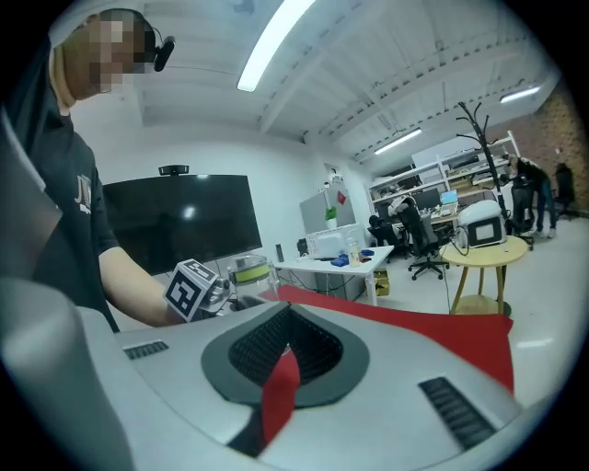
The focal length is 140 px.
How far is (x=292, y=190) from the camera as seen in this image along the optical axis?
202.7 centimetres

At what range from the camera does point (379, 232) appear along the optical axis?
2.44 meters

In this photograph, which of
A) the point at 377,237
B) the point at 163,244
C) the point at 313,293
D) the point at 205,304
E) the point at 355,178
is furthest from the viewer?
the point at 355,178

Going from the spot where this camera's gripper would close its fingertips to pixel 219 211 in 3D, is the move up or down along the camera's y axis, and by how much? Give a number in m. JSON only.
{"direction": "up", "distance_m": 0.237}

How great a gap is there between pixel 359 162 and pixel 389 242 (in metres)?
2.62

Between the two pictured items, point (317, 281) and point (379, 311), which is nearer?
point (379, 311)

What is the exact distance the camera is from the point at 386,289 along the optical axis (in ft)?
4.93

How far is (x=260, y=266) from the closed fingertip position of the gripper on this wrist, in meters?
0.10

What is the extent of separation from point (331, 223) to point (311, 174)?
1455 millimetres

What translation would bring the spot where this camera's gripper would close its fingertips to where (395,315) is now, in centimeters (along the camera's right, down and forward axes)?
(33.7, 20.8, 23.2)

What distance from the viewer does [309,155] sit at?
2.37 metres

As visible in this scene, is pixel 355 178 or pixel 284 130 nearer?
pixel 284 130

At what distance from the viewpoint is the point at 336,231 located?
107.1 cm

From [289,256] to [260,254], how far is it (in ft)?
1.33

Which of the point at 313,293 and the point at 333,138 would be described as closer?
the point at 313,293

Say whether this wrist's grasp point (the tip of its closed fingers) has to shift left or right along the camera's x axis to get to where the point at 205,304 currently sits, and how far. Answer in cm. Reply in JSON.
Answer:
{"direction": "left", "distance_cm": 11.8}

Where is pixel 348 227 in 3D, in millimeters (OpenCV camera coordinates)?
(452, -47, 1041)

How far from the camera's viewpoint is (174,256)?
2.633 feet

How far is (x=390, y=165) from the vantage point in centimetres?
372.5

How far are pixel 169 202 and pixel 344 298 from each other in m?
2.05

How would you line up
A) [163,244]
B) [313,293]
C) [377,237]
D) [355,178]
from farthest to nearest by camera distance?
[355,178] > [377,237] > [163,244] > [313,293]

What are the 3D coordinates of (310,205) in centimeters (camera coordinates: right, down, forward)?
(27.2, -38.6, 187.3)

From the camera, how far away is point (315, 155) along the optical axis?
2275 mm

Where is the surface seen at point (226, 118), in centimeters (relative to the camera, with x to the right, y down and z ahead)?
(-93.3, -168.9, 157.3)

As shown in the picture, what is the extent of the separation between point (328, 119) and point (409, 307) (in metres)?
3.05

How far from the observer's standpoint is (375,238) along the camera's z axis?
296.7 cm

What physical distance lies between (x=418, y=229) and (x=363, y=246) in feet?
3.69
